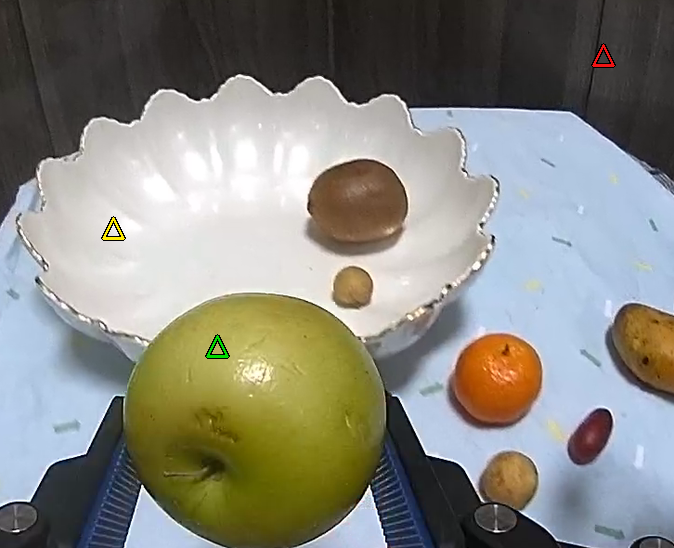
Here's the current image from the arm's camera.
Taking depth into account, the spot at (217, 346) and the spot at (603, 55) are 598 mm apart.
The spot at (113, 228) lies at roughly 362 mm from the camera.
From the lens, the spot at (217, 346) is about 88 mm away.
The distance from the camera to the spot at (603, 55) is 536 mm.
